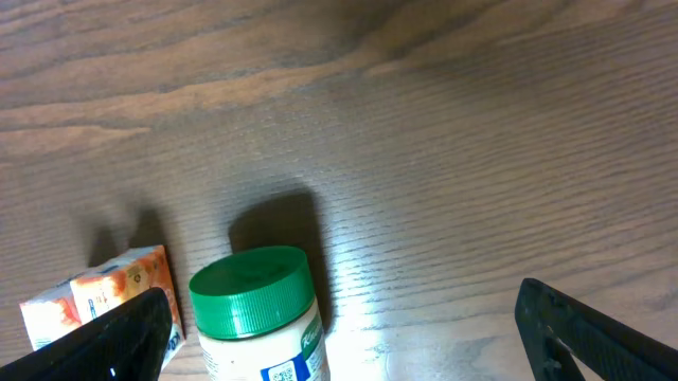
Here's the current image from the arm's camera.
- What is the depth value of point [517, 158]?
- The z-distance from the camera to point [517, 158] is 20.3 cm.
- How far from the camera would you say point [306, 79] is?
- In this image, the depth of point [306, 79] is roughly 20.4 cm.
- how far away is point [525, 306] from the camera in this shot
- From the lens, point [525, 306] is about 9.1 cm away.
- What's the z-distance of point [322, 111] from the camera?
- The distance between the lens and point [322, 111] is 20.7 cm.
- What distance is point [475, 243] from the camera at?
- The distance between the camera and point [475, 243] comes out to 21.4 cm.
